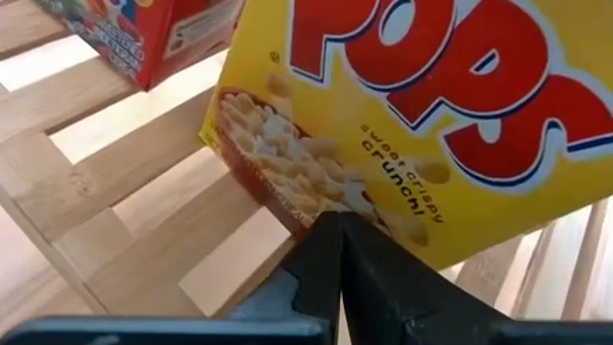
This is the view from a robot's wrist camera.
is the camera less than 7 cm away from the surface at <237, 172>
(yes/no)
No.

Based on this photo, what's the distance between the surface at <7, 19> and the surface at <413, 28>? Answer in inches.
Roughly 4.6 in.

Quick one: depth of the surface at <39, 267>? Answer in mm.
Looks like 247 mm.

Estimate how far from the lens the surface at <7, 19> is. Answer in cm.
About 12.1 cm from the camera.

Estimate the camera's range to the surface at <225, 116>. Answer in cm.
I'd say 11.5 cm.

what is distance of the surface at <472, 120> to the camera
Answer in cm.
Maybe 7.4 cm.

